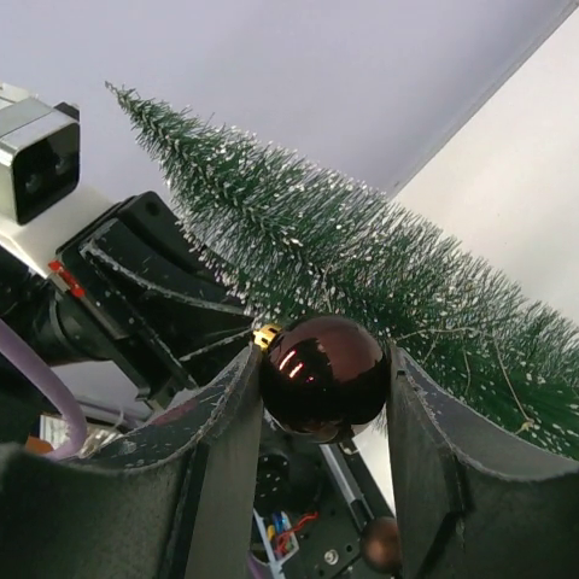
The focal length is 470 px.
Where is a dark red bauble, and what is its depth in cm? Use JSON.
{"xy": [325, 368], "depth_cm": 12.7}
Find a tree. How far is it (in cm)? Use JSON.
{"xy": [304, 241], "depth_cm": 19.1}
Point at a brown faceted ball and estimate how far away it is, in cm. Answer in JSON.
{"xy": [379, 542], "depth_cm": 42.4}
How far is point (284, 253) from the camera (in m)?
0.19
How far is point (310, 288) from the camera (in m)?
0.20
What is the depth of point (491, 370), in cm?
21.7
